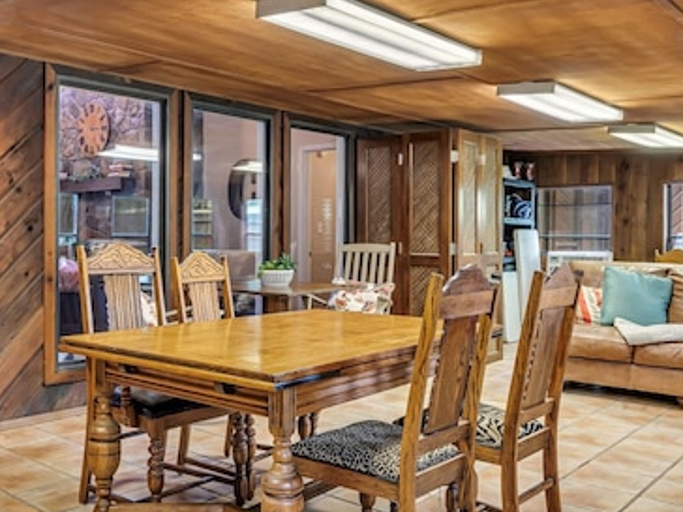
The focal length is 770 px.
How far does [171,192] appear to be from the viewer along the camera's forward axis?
5180 millimetres

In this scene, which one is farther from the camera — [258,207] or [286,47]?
[258,207]

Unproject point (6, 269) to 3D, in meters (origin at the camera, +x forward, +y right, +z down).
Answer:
(4.30, -1.94, 0.08)

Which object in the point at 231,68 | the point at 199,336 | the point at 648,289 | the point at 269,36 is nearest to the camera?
the point at 199,336

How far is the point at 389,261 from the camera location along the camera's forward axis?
5.51 m

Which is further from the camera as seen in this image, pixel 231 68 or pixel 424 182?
pixel 424 182

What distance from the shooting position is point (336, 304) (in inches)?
202

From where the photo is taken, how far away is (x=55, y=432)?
4.27 metres

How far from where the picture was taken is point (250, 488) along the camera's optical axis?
324 centimetres

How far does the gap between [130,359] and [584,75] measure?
3549mm

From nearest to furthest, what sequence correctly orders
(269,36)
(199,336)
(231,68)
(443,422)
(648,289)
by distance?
(443,422) < (199,336) < (269,36) < (231,68) < (648,289)

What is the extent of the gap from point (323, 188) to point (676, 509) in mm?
5298

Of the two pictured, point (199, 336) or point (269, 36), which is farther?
point (269, 36)

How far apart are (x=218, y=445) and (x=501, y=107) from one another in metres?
3.50

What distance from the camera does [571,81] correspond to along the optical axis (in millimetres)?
5085

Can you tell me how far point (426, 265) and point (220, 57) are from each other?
3.17 meters

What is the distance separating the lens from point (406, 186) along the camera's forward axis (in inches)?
273

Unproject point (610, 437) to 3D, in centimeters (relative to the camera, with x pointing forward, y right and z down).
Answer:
(466, 153, 104)

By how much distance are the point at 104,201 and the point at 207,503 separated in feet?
8.65

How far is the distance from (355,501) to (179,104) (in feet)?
10.1

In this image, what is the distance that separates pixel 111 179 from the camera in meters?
5.06

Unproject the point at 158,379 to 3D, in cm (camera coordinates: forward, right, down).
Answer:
(249, -60, 41)

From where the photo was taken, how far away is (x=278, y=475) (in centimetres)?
223
